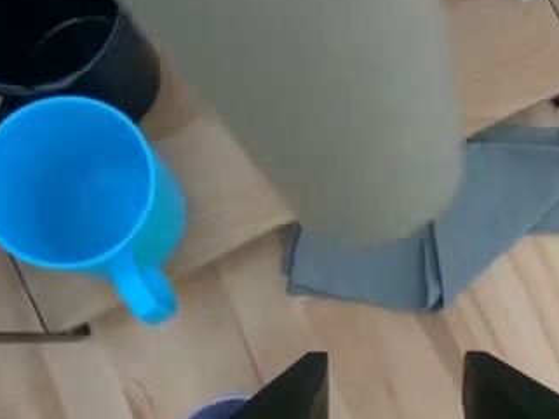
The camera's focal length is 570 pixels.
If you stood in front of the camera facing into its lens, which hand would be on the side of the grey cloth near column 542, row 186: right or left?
left

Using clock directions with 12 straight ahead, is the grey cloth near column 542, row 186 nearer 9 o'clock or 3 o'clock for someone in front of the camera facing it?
9 o'clock

